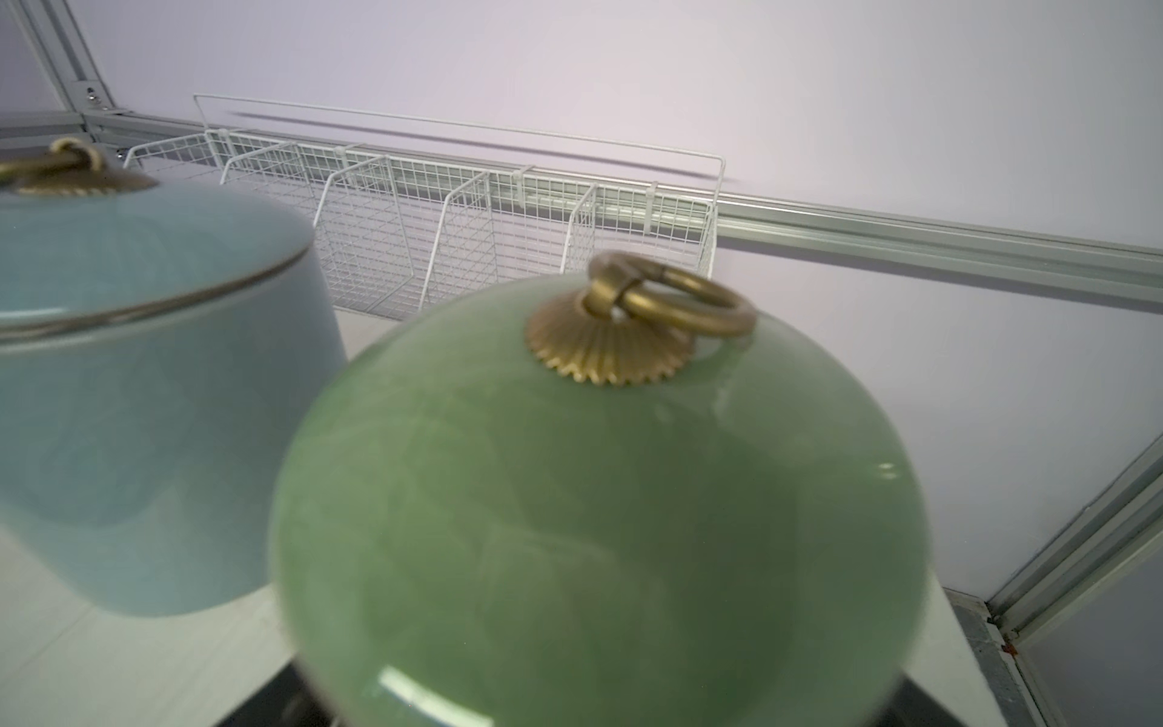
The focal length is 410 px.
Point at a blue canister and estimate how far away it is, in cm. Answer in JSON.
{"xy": [171, 352], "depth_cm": 8.3}
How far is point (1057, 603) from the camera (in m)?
0.462
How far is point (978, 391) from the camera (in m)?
0.383
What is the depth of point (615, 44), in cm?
32.1
